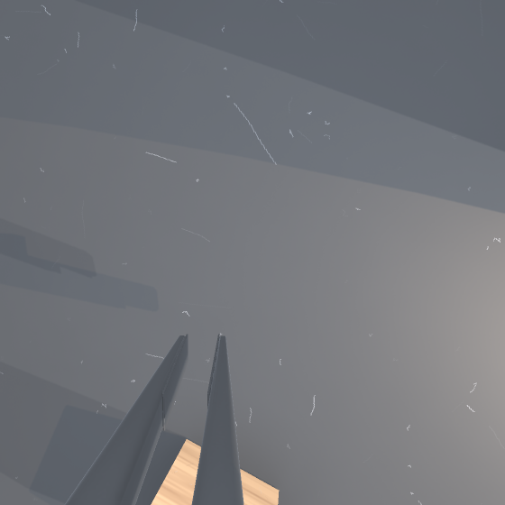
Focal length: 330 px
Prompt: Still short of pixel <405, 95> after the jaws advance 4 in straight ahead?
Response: no

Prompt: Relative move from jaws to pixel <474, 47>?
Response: right: 5.0 in, then up: 5.2 in, then forward: 1.4 in

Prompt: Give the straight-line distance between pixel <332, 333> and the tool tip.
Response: 2.7 in

